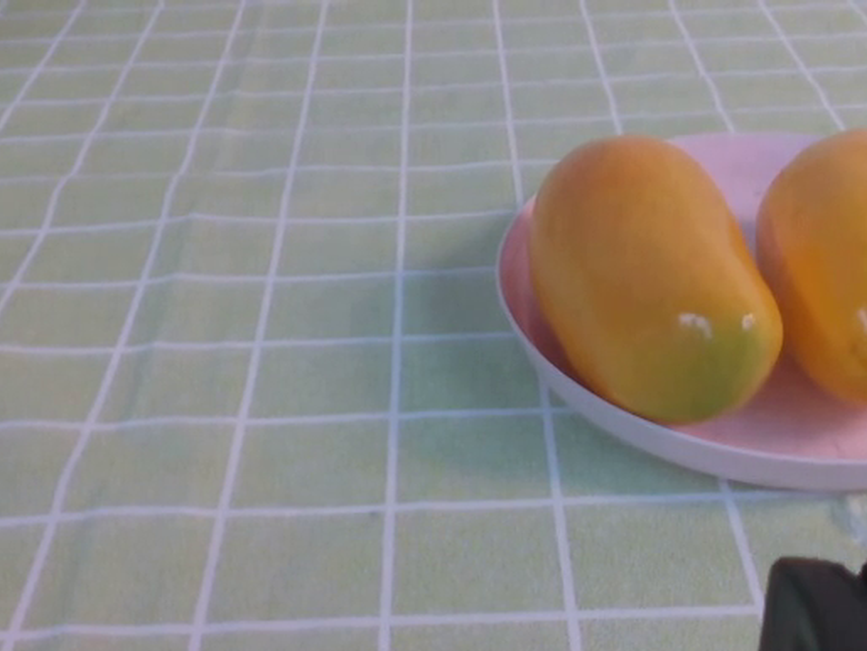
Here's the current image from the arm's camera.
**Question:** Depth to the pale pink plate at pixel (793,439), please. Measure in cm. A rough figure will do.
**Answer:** It's 30 centimeters away.

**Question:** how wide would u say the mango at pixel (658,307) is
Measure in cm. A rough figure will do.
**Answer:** Looks like 6 centimeters.

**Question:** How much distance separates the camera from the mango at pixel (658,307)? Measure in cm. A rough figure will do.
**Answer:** It's roughly 27 centimeters from the lens.

